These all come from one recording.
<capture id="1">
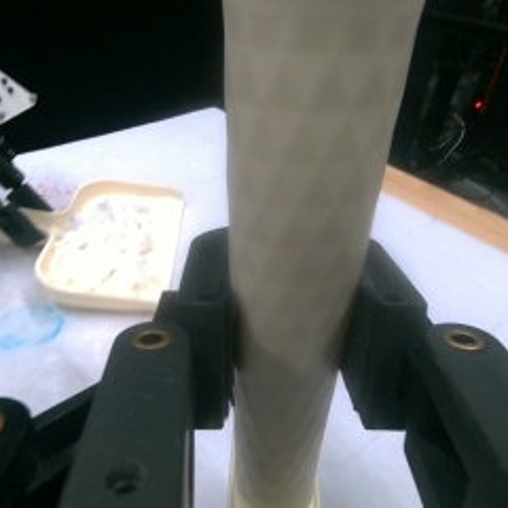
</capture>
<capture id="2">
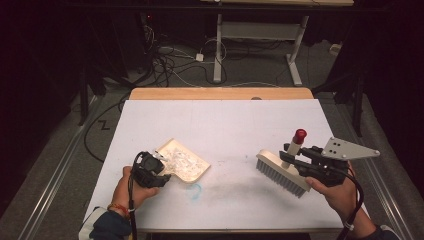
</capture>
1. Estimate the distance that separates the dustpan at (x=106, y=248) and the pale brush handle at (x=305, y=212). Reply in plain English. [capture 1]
A straight line from the dustpan at (x=106, y=248) to the pale brush handle at (x=305, y=212) would be 14.8in long.
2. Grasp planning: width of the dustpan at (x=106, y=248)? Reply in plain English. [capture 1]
From the image, the width of the dustpan at (x=106, y=248) is estimated at 4.4in.
